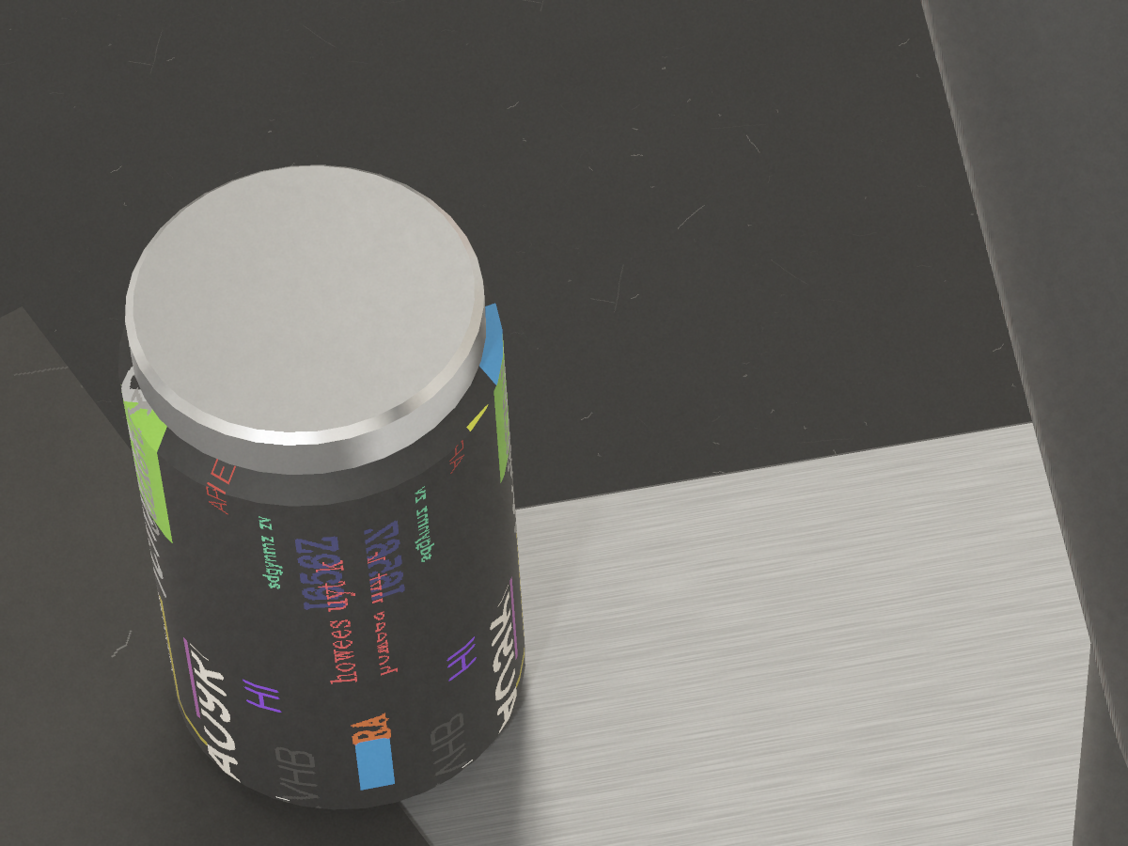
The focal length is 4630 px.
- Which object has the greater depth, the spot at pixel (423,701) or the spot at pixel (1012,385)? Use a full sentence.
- Given the spot at pixel (423,701) and the spot at pixel (1012,385), the farther one from the lens is the spot at pixel (1012,385).
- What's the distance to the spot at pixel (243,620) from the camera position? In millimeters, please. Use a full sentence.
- In this image, the depth of the spot at pixel (243,620) is roughly 1079 mm.
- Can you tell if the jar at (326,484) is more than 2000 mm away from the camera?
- No.
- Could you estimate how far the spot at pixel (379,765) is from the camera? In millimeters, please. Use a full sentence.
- In camera coordinates, the spot at pixel (379,765) has a depth of 1123 mm.
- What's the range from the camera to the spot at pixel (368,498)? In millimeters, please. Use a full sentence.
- From the lens, the spot at pixel (368,498) is about 1038 mm away.
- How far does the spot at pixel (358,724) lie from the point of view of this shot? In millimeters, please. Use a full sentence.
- By my estimate, the spot at pixel (358,724) is 1107 mm from the camera.
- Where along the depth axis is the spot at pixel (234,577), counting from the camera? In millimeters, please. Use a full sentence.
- The camera sees the spot at pixel (234,577) at a depth of 1065 mm.
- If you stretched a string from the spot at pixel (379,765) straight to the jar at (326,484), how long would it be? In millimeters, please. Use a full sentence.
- The distance of the spot at pixel (379,765) from the jar at (326,484) is about 111 mm.
